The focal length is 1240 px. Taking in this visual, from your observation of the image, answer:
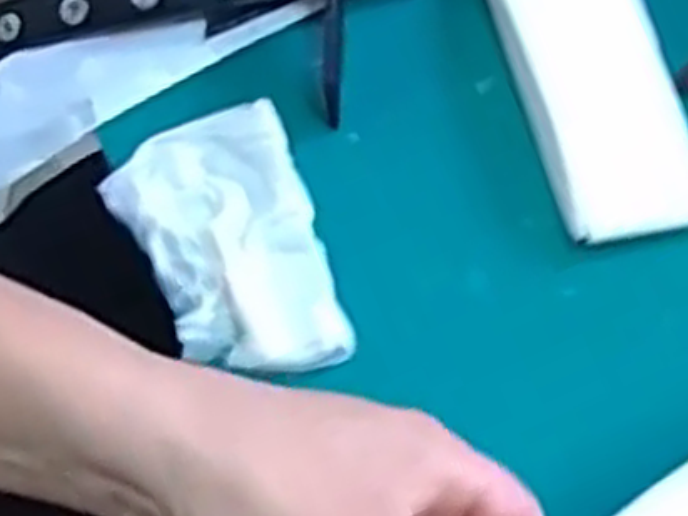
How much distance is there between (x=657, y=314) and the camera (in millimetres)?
431

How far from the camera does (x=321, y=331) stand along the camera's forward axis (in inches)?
16.81

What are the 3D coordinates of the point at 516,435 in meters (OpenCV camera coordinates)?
(0.060, 0.062, 0.430)

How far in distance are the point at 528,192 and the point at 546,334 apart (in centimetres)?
5.2

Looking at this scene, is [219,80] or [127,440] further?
[219,80]

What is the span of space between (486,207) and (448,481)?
0.474ft

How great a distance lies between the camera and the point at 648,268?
435 mm

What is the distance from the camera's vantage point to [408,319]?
43.9 centimetres

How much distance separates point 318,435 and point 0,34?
0.783 feet

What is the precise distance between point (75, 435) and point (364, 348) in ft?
0.498

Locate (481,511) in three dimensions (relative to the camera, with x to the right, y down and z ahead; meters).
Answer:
(0.038, 0.069, 0.336)

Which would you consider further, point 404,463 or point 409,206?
point 409,206

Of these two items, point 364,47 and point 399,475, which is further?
point 364,47

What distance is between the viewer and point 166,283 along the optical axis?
0.438 m

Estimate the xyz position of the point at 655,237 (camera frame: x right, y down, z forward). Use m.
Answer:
(0.111, -0.007, 0.437)

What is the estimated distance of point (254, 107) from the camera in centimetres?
45.0

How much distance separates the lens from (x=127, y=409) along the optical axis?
305 millimetres

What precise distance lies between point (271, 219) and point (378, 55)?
0.253 ft

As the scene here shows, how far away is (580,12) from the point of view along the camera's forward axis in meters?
0.463

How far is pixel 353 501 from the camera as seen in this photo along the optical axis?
0.307 meters

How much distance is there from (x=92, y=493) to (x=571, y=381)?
183mm
